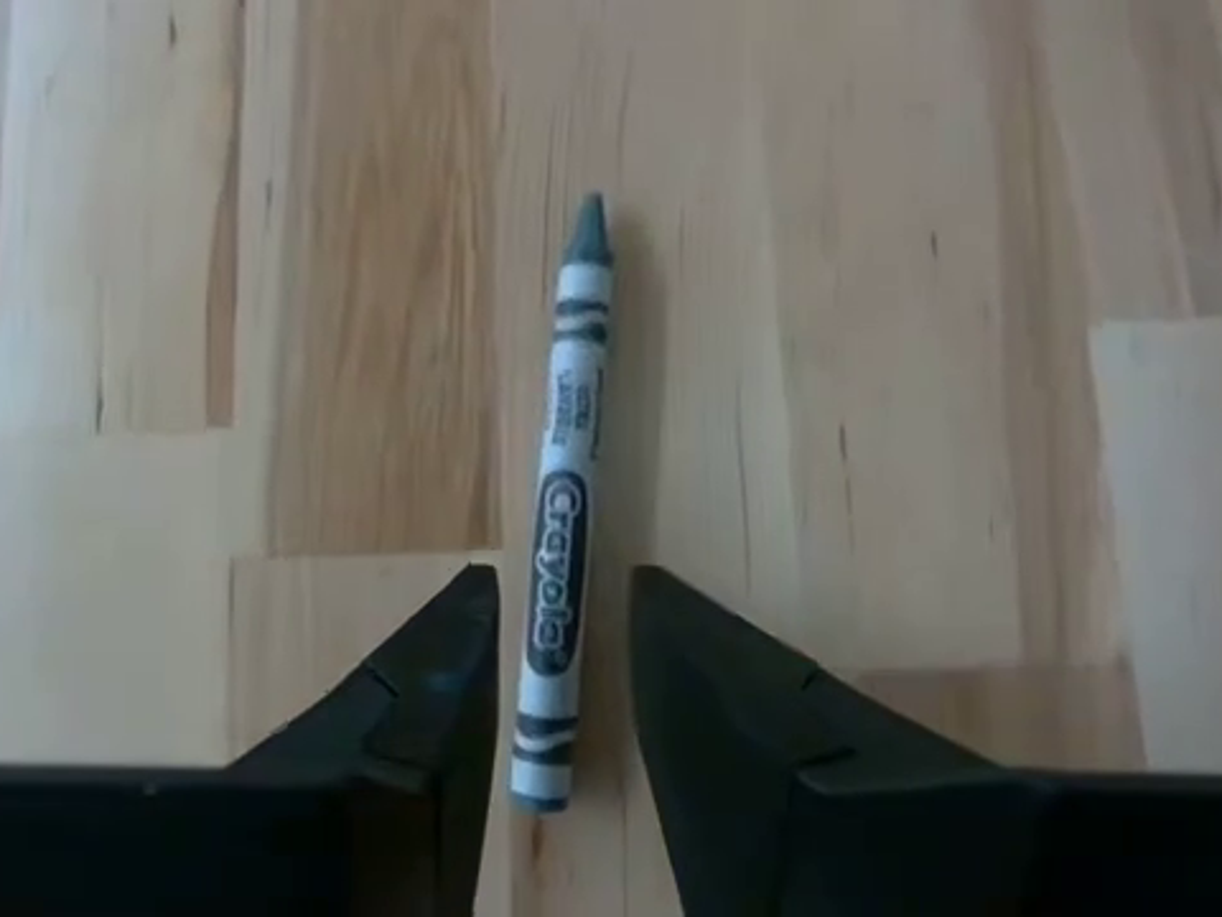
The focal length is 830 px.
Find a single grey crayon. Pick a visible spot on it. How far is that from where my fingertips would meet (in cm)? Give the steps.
Where the fingertips would meet: pixel (573, 609), depth ≈ 11.0 cm
Single grey crayon: pixel (558, 510), depth ≈ 11.9 cm
Forward = object depth − fingertip depth = 11.9 − 11.0 = 0.9 cm
Right of the fingertips ≈ -0.1 cm
Down from the fingertips ≈ -1.3 cm
Total distance = √(forward² + right² + down²) = √(0.9² + (-0.1)² + (-1.3)²) = 1.6 cm
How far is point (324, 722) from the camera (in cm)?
6.4
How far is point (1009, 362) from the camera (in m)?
0.12
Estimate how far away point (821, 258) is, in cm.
12.7
